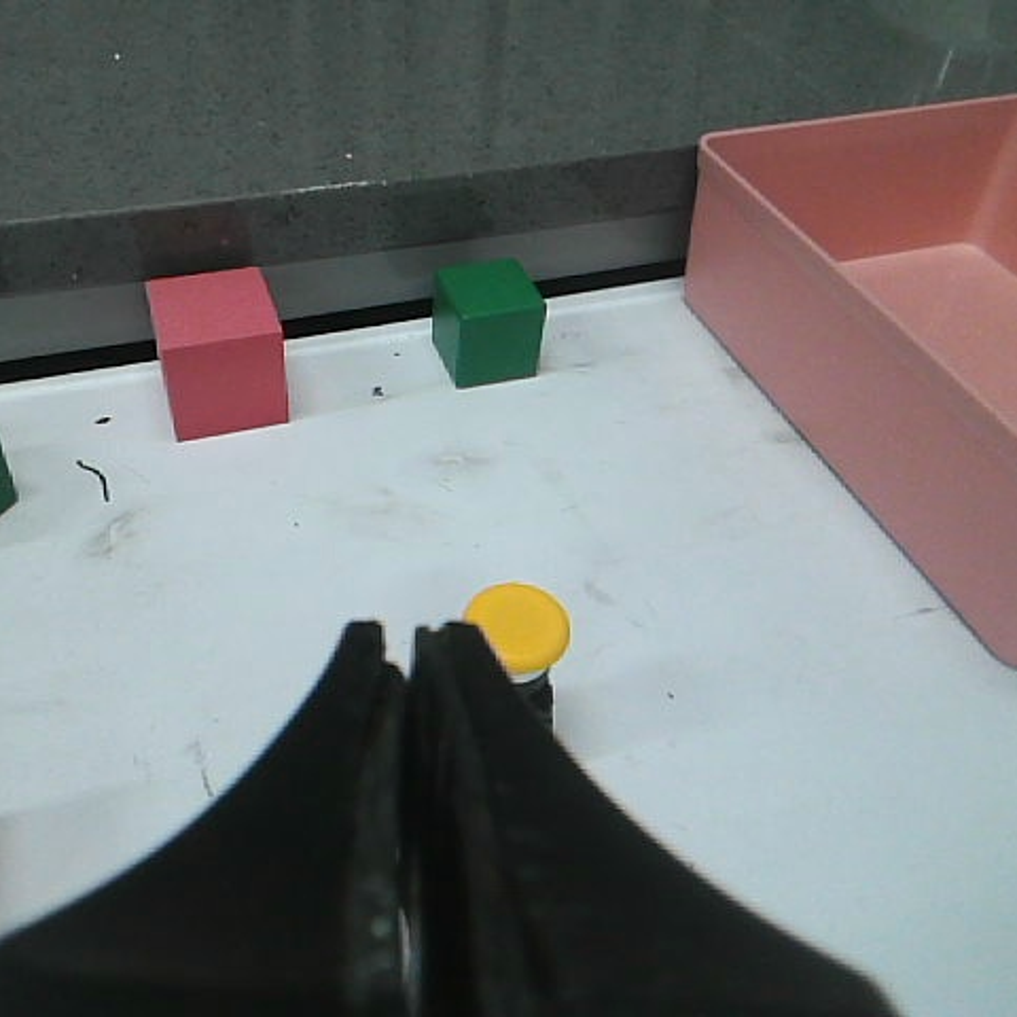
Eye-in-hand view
Query: Is the pink cube located at (221, 352) more than 26 millimeters wide, edge to edge? Yes or no?
Result: Yes
Query: Which is further off, the tray located at (931, 361) or the pink cube located at (221, 352)?
Result: pink cube
Query: distance the pink cube located at (221, 352) and the tray located at (931, 361)
Measure in mm. Number only.
Result: 320
Query: How long does the pink cube located at (221, 352) measure from end to end? Measure in mm. Number only.
Result: 85
